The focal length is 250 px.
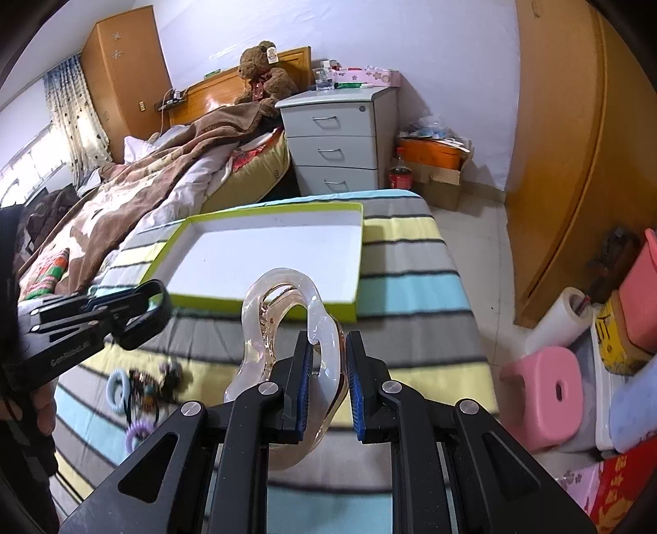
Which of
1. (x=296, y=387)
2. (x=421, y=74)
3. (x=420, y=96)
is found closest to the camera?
(x=296, y=387)

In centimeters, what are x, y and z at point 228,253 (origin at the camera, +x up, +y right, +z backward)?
(3.1, -13.2, -32.2)

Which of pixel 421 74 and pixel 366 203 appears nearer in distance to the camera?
pixel 366 203

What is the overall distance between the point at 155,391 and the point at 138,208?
758mm

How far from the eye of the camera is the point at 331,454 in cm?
15.3

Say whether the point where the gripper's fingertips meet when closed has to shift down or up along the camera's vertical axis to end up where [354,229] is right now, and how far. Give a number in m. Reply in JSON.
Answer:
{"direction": "up", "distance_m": 0.096}

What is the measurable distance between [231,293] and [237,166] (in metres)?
0.76

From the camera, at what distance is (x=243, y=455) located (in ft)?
0.15

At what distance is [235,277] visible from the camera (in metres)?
0.29

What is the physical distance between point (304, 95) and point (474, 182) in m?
0.97

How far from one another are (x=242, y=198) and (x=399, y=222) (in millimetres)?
737

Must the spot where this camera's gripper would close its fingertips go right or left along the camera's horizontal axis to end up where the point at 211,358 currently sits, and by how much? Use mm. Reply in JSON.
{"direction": "left", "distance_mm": 115}

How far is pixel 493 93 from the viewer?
29.52 inches

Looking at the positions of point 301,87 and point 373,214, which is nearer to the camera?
point 373,214

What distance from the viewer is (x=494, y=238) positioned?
94.7cm

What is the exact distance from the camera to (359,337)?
10.9cm

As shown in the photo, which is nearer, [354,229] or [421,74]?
[354,229]

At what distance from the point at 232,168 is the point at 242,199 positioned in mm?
129

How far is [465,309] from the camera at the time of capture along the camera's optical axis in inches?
8.54

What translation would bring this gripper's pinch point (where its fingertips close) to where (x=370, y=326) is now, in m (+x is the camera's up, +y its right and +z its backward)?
(-0.009, 0.039, -0.094)

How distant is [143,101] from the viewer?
1.28 m

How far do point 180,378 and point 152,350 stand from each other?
6.7 centimetres

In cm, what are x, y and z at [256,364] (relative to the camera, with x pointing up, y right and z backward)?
(-3.9, -3.1, -10.5)

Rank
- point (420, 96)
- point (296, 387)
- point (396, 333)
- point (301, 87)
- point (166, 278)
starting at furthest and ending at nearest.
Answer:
1. point (301, 87)
2. point (420, 96)
3. point (166, 278)
4. point (396, 333)
5. point (296, 387)

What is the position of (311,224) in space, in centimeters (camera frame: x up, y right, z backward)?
(6.8, -2.1, -33.2)

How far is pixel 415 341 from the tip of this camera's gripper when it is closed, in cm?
11.0

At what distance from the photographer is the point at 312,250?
0.30 m
